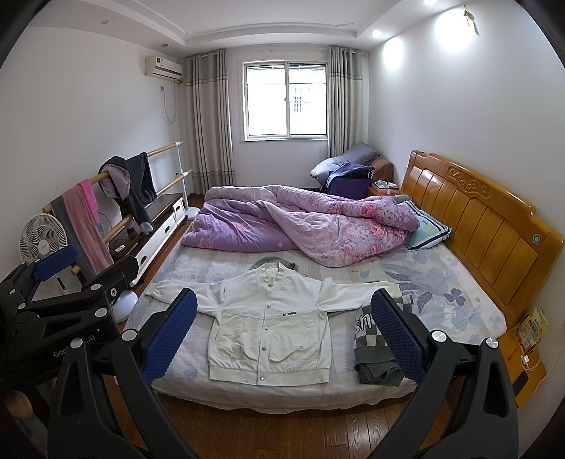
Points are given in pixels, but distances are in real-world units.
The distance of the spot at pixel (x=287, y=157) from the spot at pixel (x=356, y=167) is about 1.234 m.
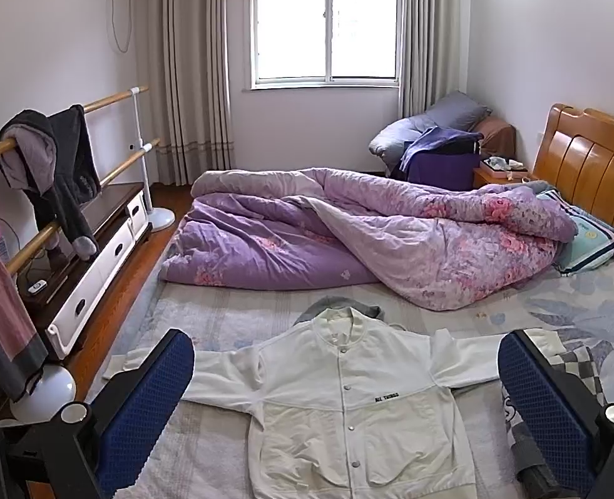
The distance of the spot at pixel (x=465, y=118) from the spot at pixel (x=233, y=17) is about 2.125 m.
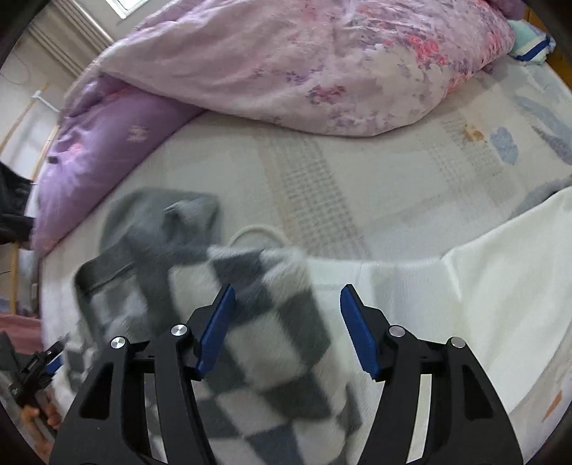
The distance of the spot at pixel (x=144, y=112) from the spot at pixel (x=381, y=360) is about 0.402 m.
